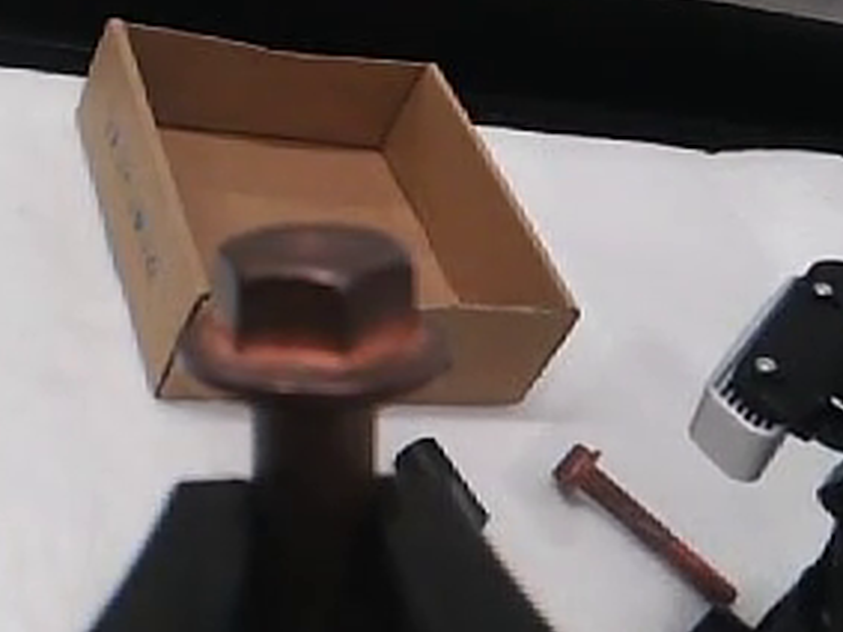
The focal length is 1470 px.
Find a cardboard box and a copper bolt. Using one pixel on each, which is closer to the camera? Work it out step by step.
Cardboard box: pixel (215, 138), depth ≈ 61.1 cm
Copper bolt: pixel (579, 475), depth ≈ 52.1 cm
Comparison: 52.1 < 61.1
Closer to the camera: copper bolt
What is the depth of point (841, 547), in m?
0.413
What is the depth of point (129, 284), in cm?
51.5
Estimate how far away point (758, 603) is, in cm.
52.1
